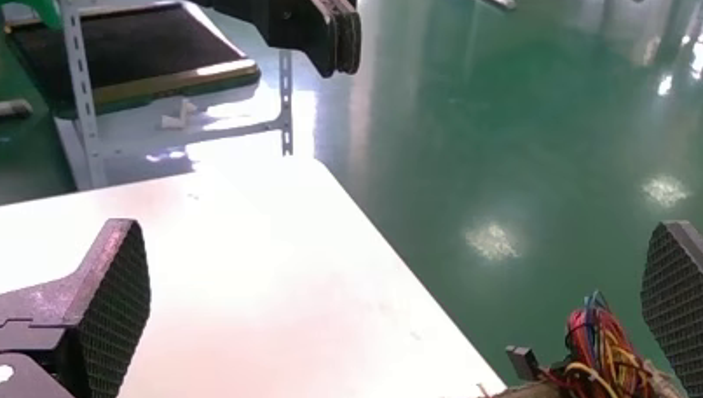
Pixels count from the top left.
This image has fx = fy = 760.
Is the spot at pixel [9, 161] more distant from the camera than 3 m? (Y/N)
=> N
the spot at pixel [423, 41] further from lens than the spot at pixel [149, 133]
(Y/N)
=> Y
Who's closer to the camera, the spot at pixel [611, 32] or the spot at pixel [625, 372]?
=> spot at pixel [625, 372]
How far are the spot at pixel [611, 32] and the spot at pixel [625, 372] from each other in m?
=> 3.04
